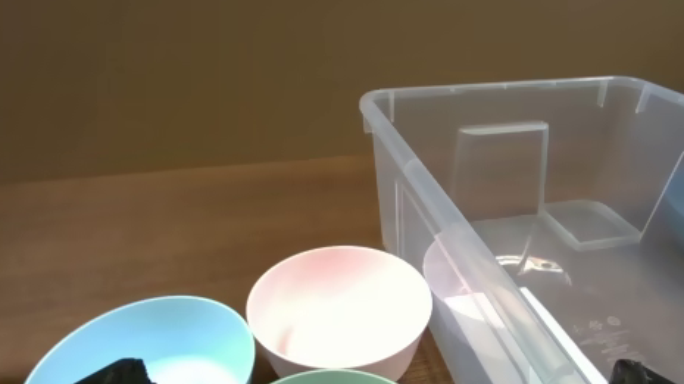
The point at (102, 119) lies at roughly 56.8cm from the camera.
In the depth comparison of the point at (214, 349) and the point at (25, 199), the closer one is the point at (214, 349).
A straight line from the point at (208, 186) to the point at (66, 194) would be 15.3cm long.
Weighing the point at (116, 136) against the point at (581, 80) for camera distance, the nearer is the point at (581, 80).
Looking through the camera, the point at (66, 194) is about 55.7cm away.
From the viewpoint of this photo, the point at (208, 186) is 56.7cm away.
